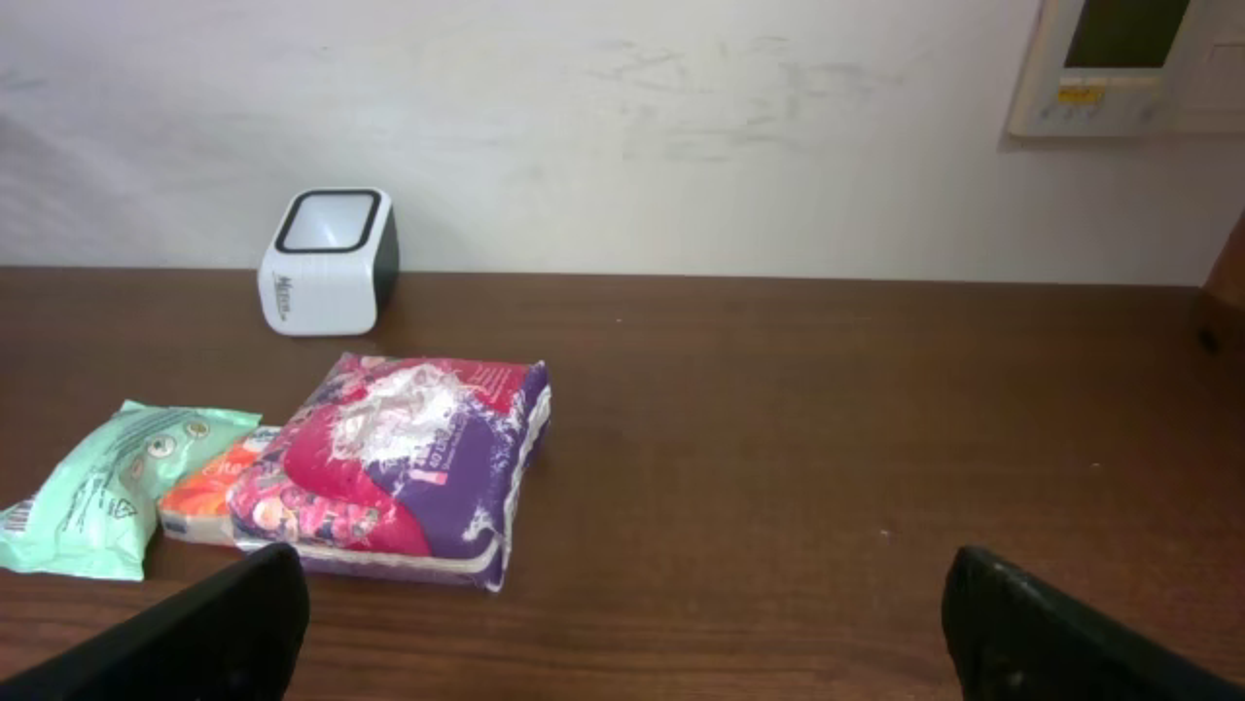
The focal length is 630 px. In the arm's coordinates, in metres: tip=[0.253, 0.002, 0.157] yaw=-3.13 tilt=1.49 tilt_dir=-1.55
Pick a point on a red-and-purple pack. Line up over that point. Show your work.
Red-and-purple pack: at (378, 485)
Spot straight below the gripper: below the picture
Offset right in the picture ≈ -0.105 m
Offset up in the picture ≈ 0.143 m
Picture right, in the arm's axes = (cos(yaw), sin(yaw)) = (cos(-3.13), sin(-3.13)) = (-1.000, -0.012)
Picture up, in the arm's axes = (-sin(yaw), cos(yaw)) = (0.012, -1.000)
Move = offset right × picture right + offset up × picture up = -0.105 × (-1.000, -0.012) + 0.143 × (0.012, -1.000) = (0.107, -0.142) m
New position = tip + move = (0.253, 0.002) + (0.107, -0.142) = (0.360, -0.140) m
Length of the move = √(0.107² + (-0.142)²) = 0.178 m
Lined up already (within 0.02 m)? 0.178 ≥ 0.02, so no
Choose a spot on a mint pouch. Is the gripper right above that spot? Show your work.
Mint pouch: at (74, 532)
Spot straight below the gripper: below the picture
Offset right in the picture ≈ -0.243 m
Offset up in the picture ≈ 0.135 m
Picture right, in the arm's axes = (cos(yaw), sin(yaw)) = (cos(-3.13), sin(-3.13)) = (-1.000, -0.012)
Picture up, in the arm's axes = (-sin(yaw), cos(yaw)) = (0.012, -1.000)
Move = offset right × picture right + offset up × picture up = -0.243 × (-1.000, -0.012) + 0.135 × (0.012, -1.000) = (0.245, -0.132) m
New position = tip + move = (0.253, 0.002) + (0.245, -0.132) = (0.498, -0.130) m
Length of the move = √(0.245² + (-0.132)²) = 0.278 m
Lined up (within 0.02 m)? 0.278 ≥ 0.02, so no
